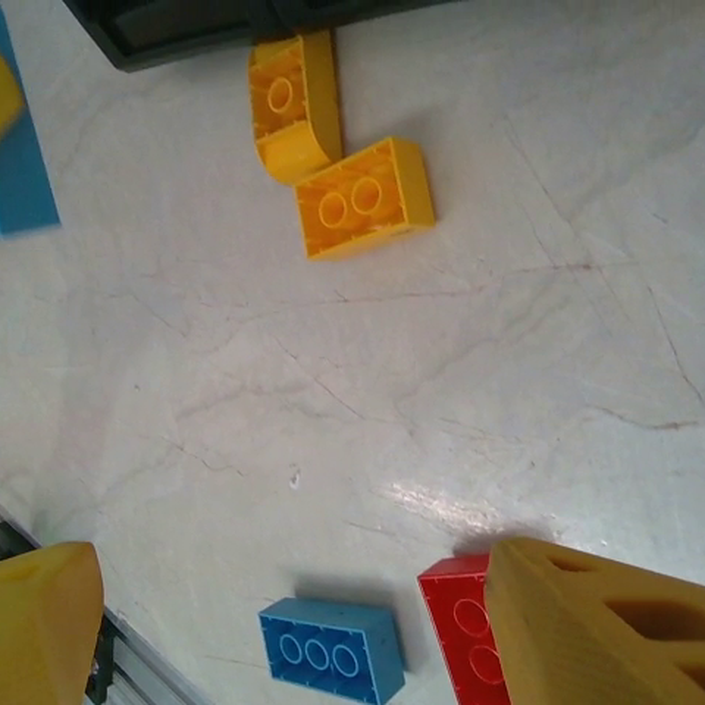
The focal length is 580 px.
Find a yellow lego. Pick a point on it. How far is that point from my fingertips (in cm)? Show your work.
Where the fingertips would meet: pixel (291, 572), depth ≈ 9.3 cm
Yellow lego: pixel (294, 91), depth ≈ 22.9 cm
Forward = object depth − fingertip depth = 22.9 − 9.3 = 13.6 cm
Right of the fingertips ≈ 0.3 cm
Down from the fingertips ≈ -14.0 cm
Distance = √(forward² + right² + down²) = √(13.6² + 0.3² + (-14.0)²) = 19.5 cm
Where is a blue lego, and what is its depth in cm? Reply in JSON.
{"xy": [329, 646], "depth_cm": 24.5}
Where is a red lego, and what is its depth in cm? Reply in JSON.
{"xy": [454, 583], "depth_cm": 20.1}
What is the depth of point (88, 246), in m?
0.389
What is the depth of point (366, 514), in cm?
25.2
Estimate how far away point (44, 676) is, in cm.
7.3
